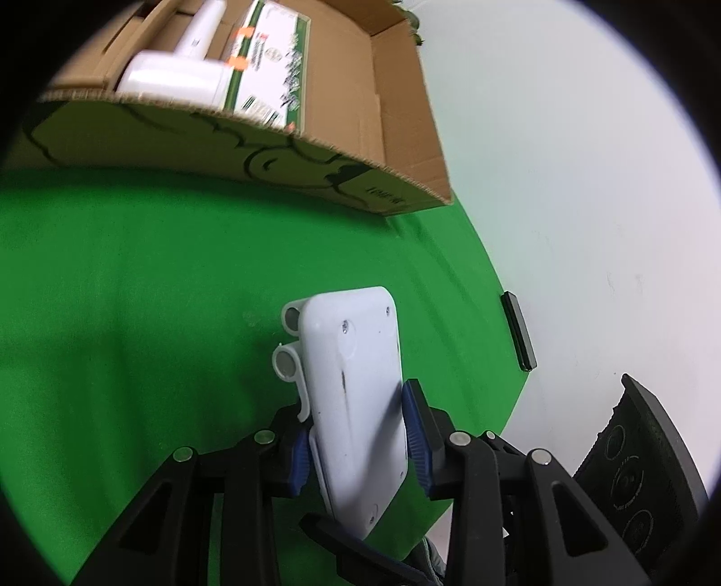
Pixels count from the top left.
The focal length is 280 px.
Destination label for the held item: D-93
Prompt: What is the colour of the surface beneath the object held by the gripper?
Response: The surface is green.

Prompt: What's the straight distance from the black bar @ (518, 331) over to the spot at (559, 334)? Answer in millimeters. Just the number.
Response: 131

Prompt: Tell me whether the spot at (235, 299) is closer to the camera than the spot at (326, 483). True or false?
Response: False.

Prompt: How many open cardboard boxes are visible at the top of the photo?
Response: One box

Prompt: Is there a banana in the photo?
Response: No, there is no banana in the photo.

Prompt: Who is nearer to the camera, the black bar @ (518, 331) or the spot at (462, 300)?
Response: spot at (462, 300)

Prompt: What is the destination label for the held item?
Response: D-93

